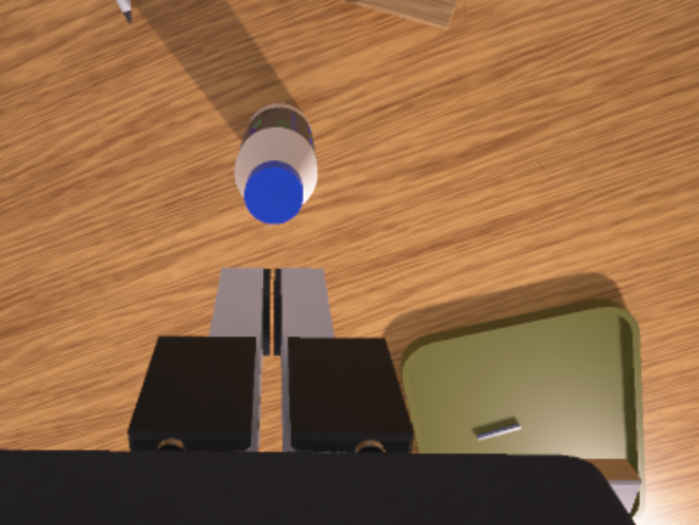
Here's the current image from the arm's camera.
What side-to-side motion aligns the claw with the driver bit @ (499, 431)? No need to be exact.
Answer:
right: 19 cm
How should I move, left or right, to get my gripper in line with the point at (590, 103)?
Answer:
right
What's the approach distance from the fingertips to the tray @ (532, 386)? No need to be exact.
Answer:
23 cm
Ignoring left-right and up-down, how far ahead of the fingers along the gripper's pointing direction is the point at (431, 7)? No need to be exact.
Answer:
18 cm
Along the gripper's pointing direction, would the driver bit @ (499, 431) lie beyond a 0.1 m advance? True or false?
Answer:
true
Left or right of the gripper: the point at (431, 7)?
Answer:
right
